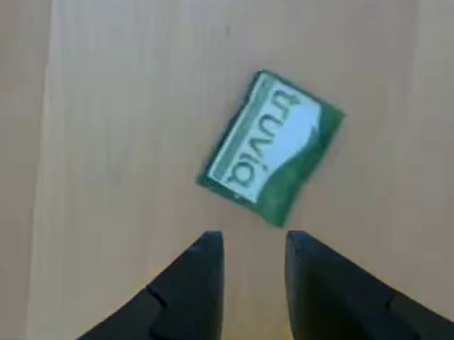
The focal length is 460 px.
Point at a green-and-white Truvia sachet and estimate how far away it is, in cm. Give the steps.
Position in the image: (283, 125)
Edge pixels: (240, 203), (303, 90)
Span in pixels = sqrt((303 - 240)^2 + (203 - 90)^2) = 129 px
Actual span: about 4.9 cm
Distance from the camera = focal length * actual span / span in pixels = 460 * 4.9 / 129 = 17.5 cm
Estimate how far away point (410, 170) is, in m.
0.176
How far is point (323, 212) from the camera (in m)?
0.178
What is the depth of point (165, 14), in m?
0.173
